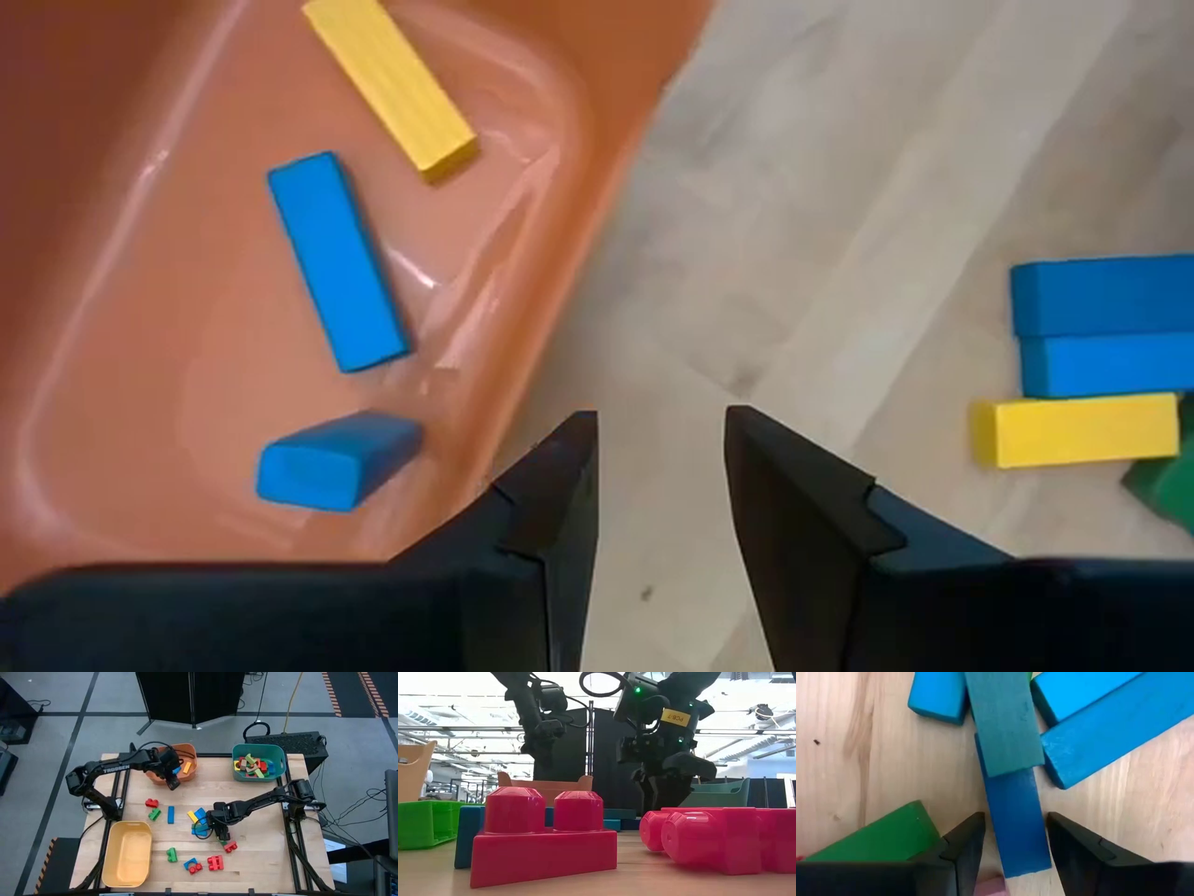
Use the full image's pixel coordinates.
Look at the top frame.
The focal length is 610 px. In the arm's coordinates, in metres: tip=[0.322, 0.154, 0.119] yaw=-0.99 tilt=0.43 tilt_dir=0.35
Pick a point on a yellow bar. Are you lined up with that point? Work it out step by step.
Yellow bar: at (393, 84)
Where the gripper would land: (598, 415)
Error right in the image: about -0.073 m
Error up in the image: about 0.116 m
Image right, in the arm's axes = (cos(yaw), sin(yaw)) = (cos(-0.99), sin(-0.99)) = (0.549, -0.836)
Image up, in the arm's axes = (-sin(yaw), cos(yaw)) = (0.836, 0.549)
Move = error right * image right + error up * image up = -0.073 * (0.549, -0.836) + 0.116 * (0.836, 0.549) = (0.057, 0.125) m
Goal = tip + move = (0.322, 0.154) + (0.057, 0.125) = (0.379, 0.279) m
Length of the move = sqrt(0.057^2 + 0.125^2) = 0.137 m
Lined up (within 0.02 m)? 0.137 >= 0.02, so no
